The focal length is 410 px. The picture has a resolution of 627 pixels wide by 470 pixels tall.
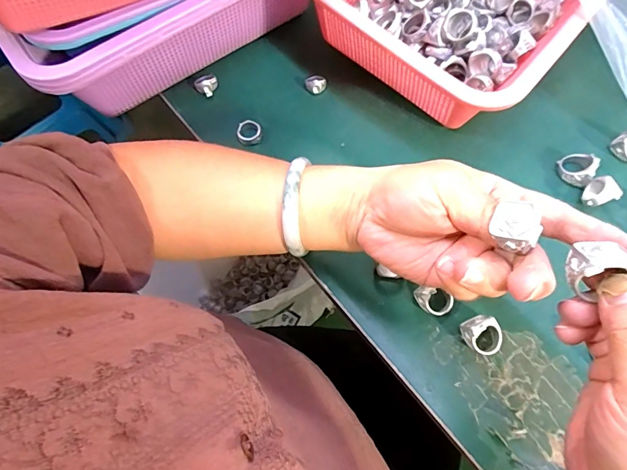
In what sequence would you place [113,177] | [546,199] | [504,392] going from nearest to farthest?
1. [546,199]
2. [113,177]
3. [504,392]

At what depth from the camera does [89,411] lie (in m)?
0.179

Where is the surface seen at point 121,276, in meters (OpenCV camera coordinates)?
(-0.126, 0.027, 0.267)

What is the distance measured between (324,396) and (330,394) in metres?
0.015

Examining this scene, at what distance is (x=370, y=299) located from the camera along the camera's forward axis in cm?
32.1

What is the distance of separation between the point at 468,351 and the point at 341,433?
130 mm

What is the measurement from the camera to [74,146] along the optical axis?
257 millimetres

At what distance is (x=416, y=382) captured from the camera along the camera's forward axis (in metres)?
0.296

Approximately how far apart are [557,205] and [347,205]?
0.115m

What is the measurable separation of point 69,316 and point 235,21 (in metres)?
0.301

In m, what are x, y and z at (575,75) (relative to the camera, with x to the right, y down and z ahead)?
(0.251, -0.154, 0.390)

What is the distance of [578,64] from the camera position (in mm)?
391

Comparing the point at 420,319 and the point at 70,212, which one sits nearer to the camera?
the point at 70,212

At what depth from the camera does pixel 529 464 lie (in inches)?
10.64

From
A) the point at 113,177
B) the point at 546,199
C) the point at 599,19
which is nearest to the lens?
the point at 546,199

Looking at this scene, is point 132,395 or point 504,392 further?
point 504,392

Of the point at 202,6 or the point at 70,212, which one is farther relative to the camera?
the point at 202,6

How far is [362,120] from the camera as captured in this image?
394 mm

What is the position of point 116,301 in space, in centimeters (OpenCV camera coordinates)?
(-10.8, 3.7, 22.2)

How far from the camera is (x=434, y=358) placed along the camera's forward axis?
0.300 meters

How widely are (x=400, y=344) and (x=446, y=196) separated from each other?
0.138 meters

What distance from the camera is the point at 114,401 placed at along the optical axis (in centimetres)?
18.8

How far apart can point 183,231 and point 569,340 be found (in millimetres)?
238
